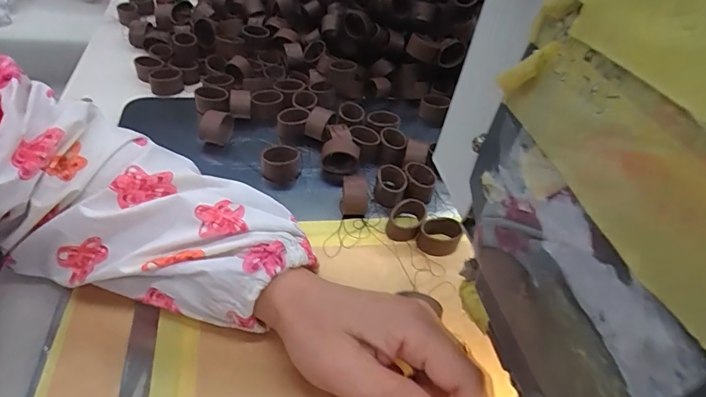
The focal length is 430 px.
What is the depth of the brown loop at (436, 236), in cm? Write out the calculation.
Opposite edges: (416, 236), (461, 236)
True size ≈ 3.4 cm
Apparent size = 461 - 416 = 45 px
Distance from the camera = focal length × true size / apparent size = 430 × 3.4 / 45 = 32.5 cm
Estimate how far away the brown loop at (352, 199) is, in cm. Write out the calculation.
Opposite edges: (358, 175), (351, 218)
True size ≈ 3.4 cm
Apparent size = √((358 - 351)² + (218 - 175)²) = 44 px
Distance from the camera = focal length × true size / apparent size = 430 × 3.4 / 44 = 33.2 cm
